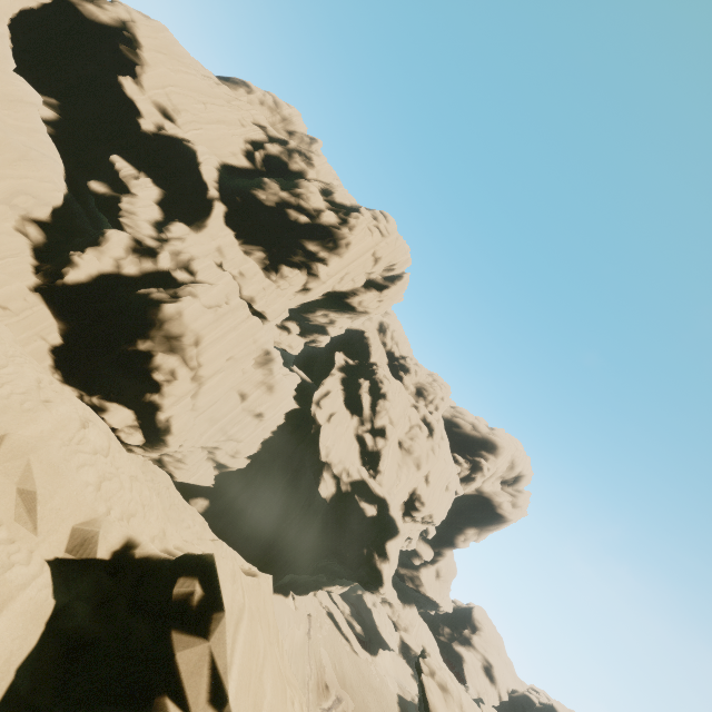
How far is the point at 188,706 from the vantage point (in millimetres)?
3824

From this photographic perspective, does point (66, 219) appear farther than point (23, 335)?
Yes

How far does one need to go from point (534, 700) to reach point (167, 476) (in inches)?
3030

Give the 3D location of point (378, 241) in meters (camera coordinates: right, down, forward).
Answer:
(2.51, -12.55, 39.19)

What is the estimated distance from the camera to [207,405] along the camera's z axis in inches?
1239

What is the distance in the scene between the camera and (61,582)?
15.3ft

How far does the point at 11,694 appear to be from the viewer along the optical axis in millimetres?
3654

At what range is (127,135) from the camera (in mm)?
32906

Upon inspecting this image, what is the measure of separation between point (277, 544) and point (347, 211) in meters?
35.3

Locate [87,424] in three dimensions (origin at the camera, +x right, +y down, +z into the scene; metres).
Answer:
(-4.96, 1.26, 6.58)

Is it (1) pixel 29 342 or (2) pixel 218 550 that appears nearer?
(2) pixel 218 550

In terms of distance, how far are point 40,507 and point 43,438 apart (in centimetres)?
116

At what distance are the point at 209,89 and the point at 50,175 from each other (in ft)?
71.3

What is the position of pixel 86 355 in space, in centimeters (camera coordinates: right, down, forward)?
(-2086, -4, 2753)

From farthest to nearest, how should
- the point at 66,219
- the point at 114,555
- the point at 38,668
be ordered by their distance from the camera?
1. the point at 66,219
2. the point at 114,555
3. the point at 38,668

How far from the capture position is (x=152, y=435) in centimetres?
2917

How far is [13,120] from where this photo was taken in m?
24.8

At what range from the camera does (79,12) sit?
32.3m

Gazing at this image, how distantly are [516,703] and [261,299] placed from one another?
3162 inches

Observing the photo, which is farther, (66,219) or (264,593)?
(66,219)

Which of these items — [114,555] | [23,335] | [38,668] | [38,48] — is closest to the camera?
[38,668]

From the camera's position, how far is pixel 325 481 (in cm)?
3750

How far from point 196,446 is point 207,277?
596 inches
